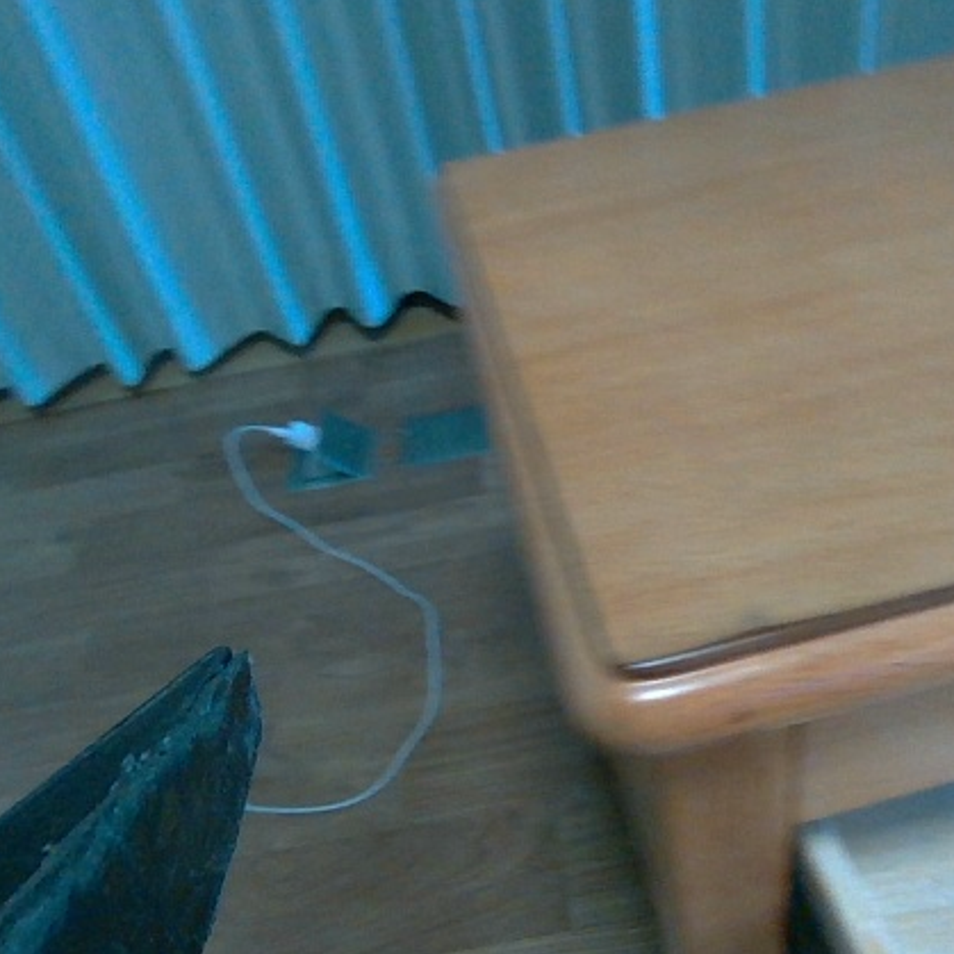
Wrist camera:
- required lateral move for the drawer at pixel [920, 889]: right
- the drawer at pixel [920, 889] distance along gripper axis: 13 centimetres
